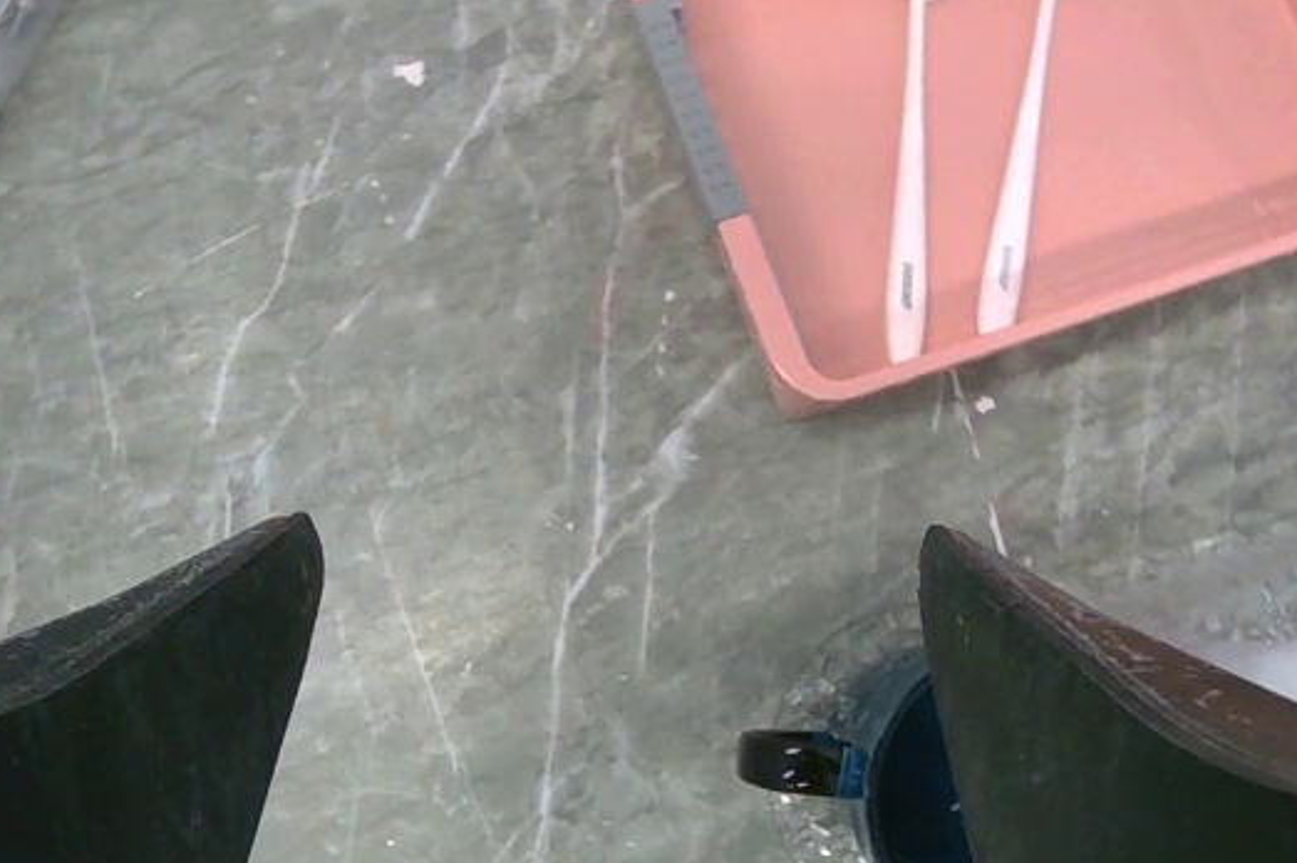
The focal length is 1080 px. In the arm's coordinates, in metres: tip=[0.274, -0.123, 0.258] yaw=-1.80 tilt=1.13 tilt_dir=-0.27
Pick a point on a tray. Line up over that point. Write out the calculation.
Tray: at (1278, 115)
Going straight down, the gripper lands at: (586, 629)
Error right in the image ≈ 0.279 m
Error up in the image ≈ 0.211 m
Image right, in the arm's axes = (cos(yaw), sin(yaw)) = (cos(-1.80), sin(-1.80)) = (-0.227, -0.974)
Image up, in the arm's axes = (-sin(yaw), cos(yaw)) = (0.974, -0.227)
Move = error right × image right + error up × image up = 0.279 × (-0.227, -0.974) + 0.211 × (0.974, -0.227) = (0.142, -0.320) m
New position = tip + move = (0.274, -0.123) + (0.142, -0.320) = (0.416, -0.443) m
Distance to move = √(0.142² + (-0.320)²) = 0.350 m
Already lined up (within 0.02 m)? 0.350 ≥ 0.02, so no
